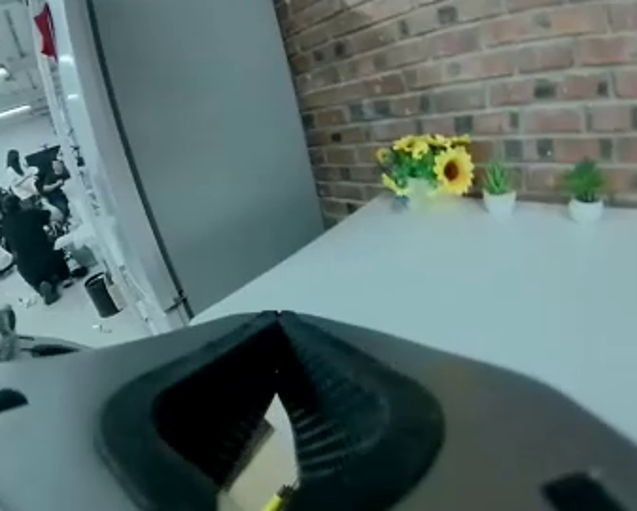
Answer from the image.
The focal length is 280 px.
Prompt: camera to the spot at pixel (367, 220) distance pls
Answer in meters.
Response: 0.646m

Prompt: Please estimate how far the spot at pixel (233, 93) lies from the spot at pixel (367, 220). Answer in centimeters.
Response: 42.8cm

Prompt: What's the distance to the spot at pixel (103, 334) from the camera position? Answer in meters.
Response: 1.603m

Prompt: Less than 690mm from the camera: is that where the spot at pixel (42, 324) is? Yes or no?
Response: no

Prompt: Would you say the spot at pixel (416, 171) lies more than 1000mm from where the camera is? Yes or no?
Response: no

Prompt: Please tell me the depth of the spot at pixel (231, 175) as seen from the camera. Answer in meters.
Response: 0.618m

